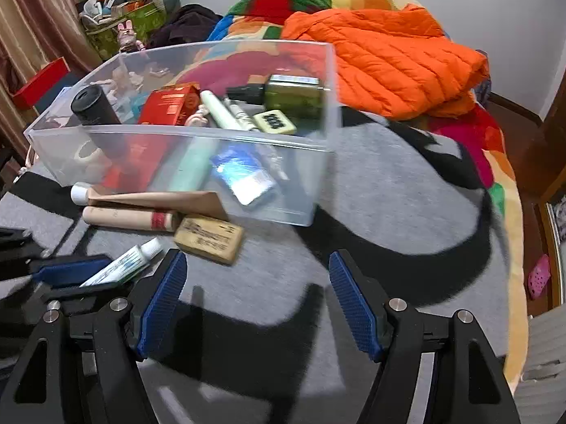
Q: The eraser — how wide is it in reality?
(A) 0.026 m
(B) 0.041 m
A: (A)
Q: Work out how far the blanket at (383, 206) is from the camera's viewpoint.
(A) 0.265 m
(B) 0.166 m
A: (B)
